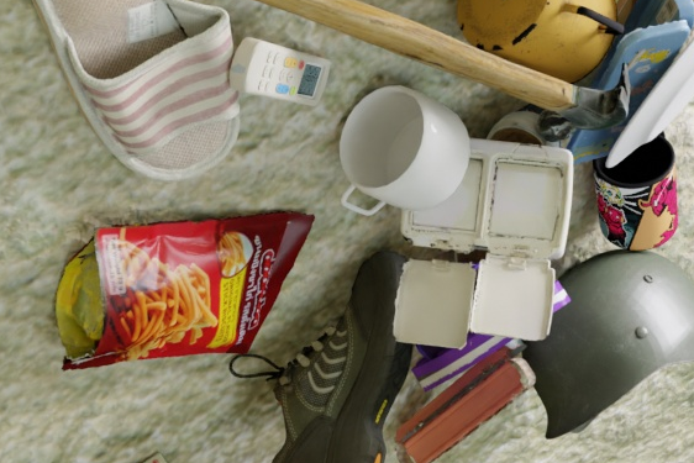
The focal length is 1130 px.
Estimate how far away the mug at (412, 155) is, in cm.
92.9
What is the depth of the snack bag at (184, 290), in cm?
90.8
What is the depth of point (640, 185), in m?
1.138
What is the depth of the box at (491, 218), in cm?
94.9
